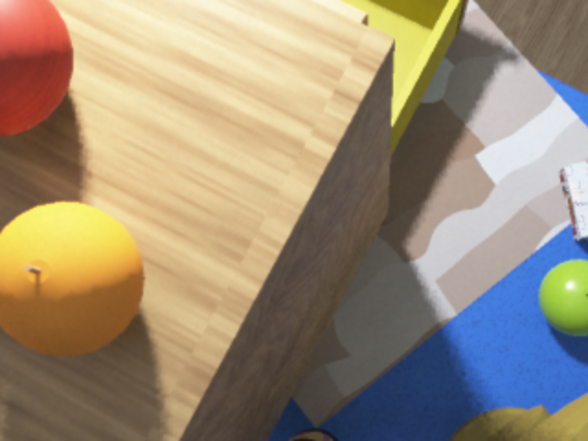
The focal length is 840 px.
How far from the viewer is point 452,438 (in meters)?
0.774

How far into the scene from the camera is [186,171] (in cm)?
39.3

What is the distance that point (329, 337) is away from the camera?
2.694ft

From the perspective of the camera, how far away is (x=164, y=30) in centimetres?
40.7

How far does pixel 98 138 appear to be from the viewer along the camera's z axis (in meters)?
0.401

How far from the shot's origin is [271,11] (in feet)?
1.321

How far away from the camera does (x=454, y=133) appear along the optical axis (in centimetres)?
84.3

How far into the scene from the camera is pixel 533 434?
577mm
